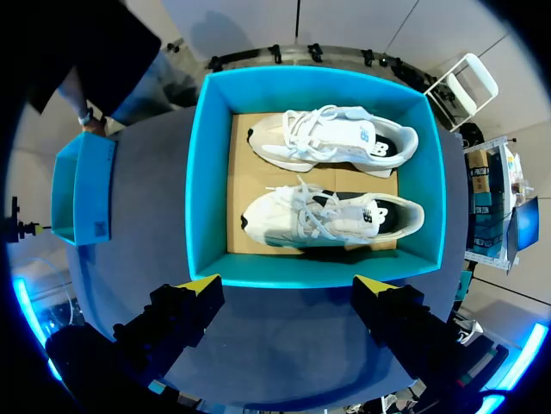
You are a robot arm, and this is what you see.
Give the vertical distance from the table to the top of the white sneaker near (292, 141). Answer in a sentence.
Measured up from the table, the highest point of the white sneaker near (292, 141) is at 121 mm.

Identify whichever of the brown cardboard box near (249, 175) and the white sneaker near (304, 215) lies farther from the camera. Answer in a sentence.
Of the two, the brown cardboard box near (249, 175) and the white sneaker near (304, 215), the farther is the brown cardboard box.

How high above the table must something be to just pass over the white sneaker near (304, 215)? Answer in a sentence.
The top of the white sneaker near (304, 215) is 116 mm above the table.

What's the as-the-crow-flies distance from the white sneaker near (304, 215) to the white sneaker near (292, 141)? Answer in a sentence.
The distance separating the white sneaker near (304, 215) and the white sneaker near (292, 141) is roughly 110 mm.

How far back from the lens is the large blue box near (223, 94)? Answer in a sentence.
The large blue box near (223, 94) sits 252 mm from the camera.

